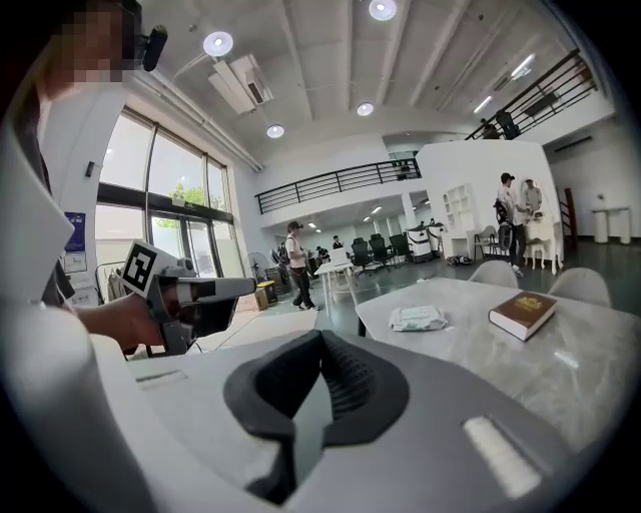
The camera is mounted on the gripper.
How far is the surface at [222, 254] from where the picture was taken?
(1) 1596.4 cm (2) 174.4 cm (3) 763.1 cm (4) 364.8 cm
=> (4) 364.8 cm
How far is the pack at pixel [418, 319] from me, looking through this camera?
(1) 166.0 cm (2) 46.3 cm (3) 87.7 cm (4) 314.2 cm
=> (2) 46.3 cm
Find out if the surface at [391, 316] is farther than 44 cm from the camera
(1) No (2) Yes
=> (2) Yes
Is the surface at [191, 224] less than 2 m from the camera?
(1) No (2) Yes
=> (1) No
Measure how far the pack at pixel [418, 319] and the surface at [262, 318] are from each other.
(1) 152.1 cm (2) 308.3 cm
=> (2) 308.3 cm
